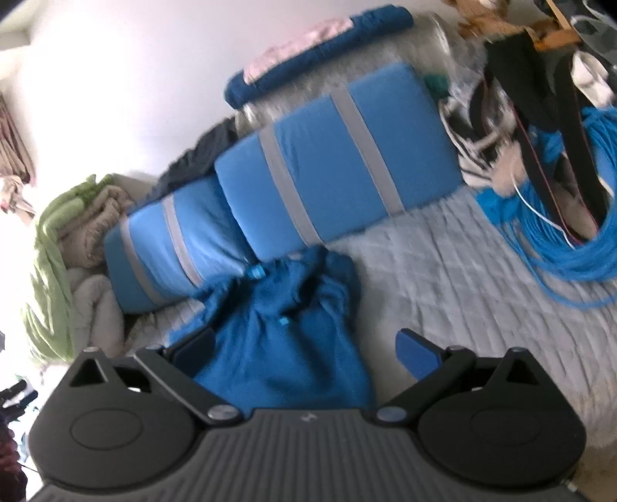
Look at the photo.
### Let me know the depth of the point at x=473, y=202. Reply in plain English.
The camera sees the point at x=473, y=202 at a depth of 51.9 centimeters.

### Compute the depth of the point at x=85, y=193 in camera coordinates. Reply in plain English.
The distance from the camera to the point at x=85, y=193 is 89.8 centimeters.

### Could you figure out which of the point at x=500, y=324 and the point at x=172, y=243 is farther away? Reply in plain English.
Of the point at x=500, y=324 and the point at x=172, y=243, the more distant from the viewpoint is the point at x=172, y=243.

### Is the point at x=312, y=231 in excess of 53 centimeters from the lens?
Yep.

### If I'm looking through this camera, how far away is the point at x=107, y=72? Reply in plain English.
The image puts the point at x=107, y=72 at a depth of 79.9 centimeters.

